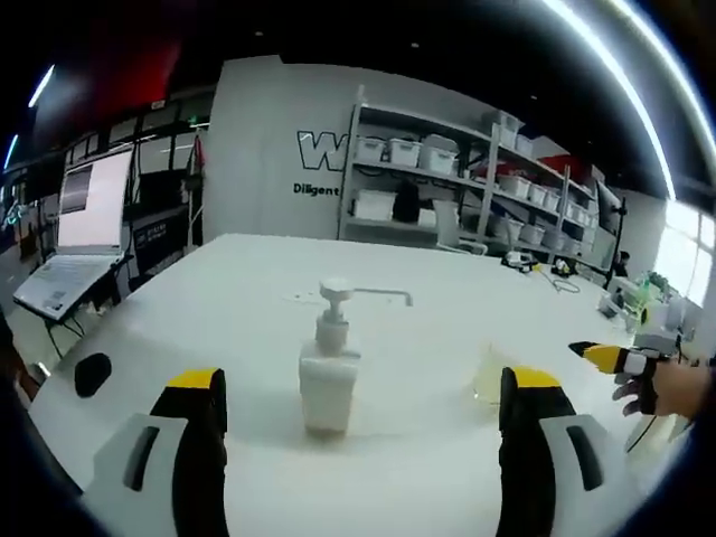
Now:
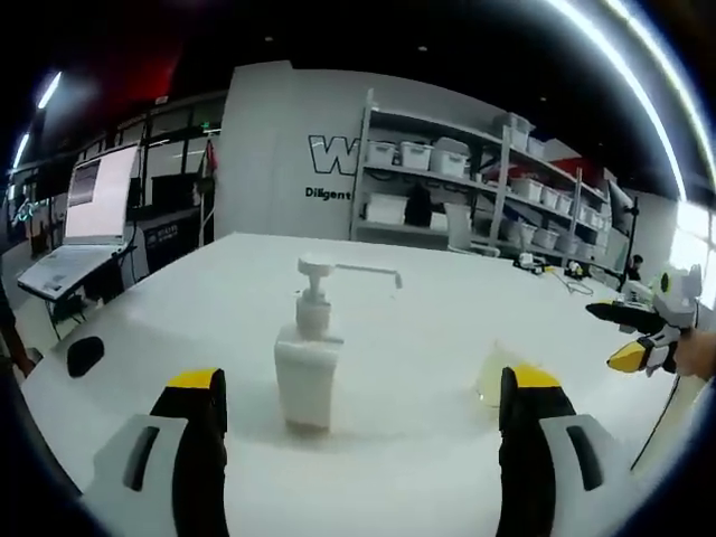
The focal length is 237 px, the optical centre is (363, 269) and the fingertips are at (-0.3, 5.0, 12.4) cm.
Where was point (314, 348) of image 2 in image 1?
[333, 363]
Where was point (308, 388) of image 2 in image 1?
[329, 399]
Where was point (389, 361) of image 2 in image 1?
[392, 365]
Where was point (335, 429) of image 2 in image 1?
[349, 434]
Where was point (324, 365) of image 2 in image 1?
[345, 378]
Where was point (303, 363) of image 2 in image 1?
[326, 377]
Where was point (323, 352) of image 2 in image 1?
[343, 367]
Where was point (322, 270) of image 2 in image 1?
[343, 295]
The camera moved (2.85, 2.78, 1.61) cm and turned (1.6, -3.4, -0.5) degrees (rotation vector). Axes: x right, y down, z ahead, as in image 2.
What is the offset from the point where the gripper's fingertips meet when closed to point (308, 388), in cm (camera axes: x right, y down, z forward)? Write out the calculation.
In image 1: (329, 399)
Lens distortion: large, but it has little effect on this depth
Without the rotation = (329, 399) rotated by (-1.6, 3.4, 0.5) degrees = (342, 407)
Parallax in x = 342 - 308 = 34 px
Pixels from centre = 342 - 363 = -21 px
Depth = (focal length * move right - pixels from centre * move ahead) / parallax = (237 * 2.85 - (-21) * 1.61) / 34 = (675.45 - (-33.81)) / 34 = 709.26 / 34 = 20.9 cm
Right of the camera ~ -5.5 cm
Down from the camera ~ 11.8 cm
Offset = (right, down, depth) - fingertips = (-5.5, 11.8, 20.9) - (-0.3, 5.0, 12.4) = (-5.2, 6.8, 8.5) cm
Is that point where the fingertips would close? no
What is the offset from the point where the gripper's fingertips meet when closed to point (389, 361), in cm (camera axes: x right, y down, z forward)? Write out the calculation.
In image 1: (392, 365)
Lens distortion: small
Without the rotation = (392, 365) rotated by (-1.6, 3.4, 0.5) degrees = (406, 374)
Parallax in x = 406 - 389 = 17 px
Pixels from centre = 406 - 363 = 43 px
Depth = (focal length * move right - pixels from centre * move ahead) / parallax = (237 * 2.85 - 43 * 1.61) / 17 = (675.45 - 69.23) / 17 = 606.22 / 17 = 35.7 cm
Right of the camera ~ 4.2 cm
Down from the camera ~ 14.7 cm
Offset = (right, down, depth) - fingertips = (4.2, 14.7, 35.7) - (-0.3, 5.0, 12.4) = (4.5, 9.7, 23.3) cm
Is that point where the fingertips would close? no
